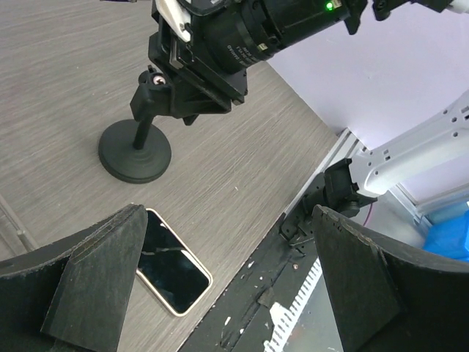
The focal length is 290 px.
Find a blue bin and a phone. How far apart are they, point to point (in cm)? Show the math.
Blue bin: at (448, 236), depth: about 66.2 cm
Phone: at (170, 269), depth: about 40.5 cm
Gap in the image plane: about 58.9 cm
Depth gap = 66.2 - 40.5 = 25.7 cm
Distance = sqrt(gap in the image plane^2 + depth gap^2) = sqrt(58.9^2 + 25.7^2) = 64.3 cm
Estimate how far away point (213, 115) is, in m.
0.579
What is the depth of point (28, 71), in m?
0.442
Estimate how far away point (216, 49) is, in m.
0.231
